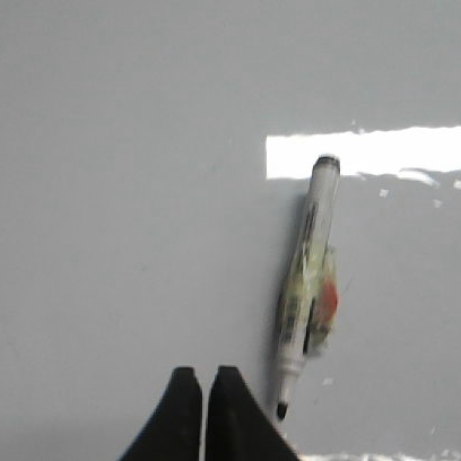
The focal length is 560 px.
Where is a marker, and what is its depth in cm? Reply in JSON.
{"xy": [310, 298], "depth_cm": 27.9}
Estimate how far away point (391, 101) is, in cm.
34.7
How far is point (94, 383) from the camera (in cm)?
28.6
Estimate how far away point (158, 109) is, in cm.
34.6
